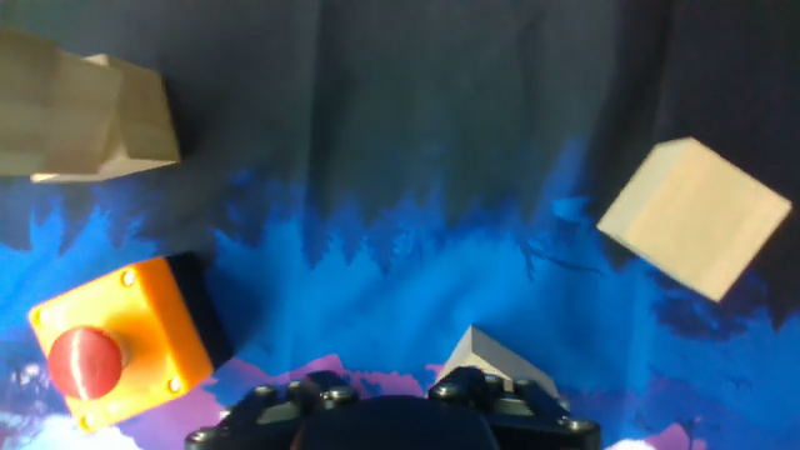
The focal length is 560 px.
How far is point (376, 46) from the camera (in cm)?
34.9
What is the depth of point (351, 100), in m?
0.353
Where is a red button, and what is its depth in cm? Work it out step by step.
Position in the image: (113, 344)
Endpoints: (48, 363), (121, 363)
Apparent span = 121 - 48 = 73 px
Actual span ≈ 4.0 cm
Depth = focal length × actual span / apparent span = 560 × 4.0 / 73 = 30.7 cm
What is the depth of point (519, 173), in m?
0.345
